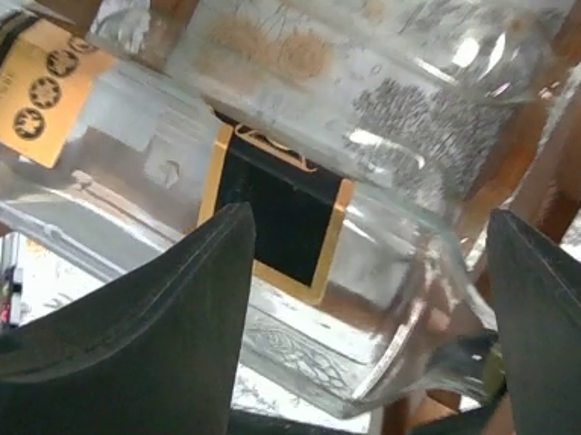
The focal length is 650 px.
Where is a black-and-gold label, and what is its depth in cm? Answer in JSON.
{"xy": [296, 193], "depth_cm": 19.7}
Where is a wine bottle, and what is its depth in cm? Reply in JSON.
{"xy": [59, 135], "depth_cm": 20.0}
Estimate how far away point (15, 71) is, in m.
0.199
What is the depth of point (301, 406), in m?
0.420
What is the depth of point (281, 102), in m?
0.393
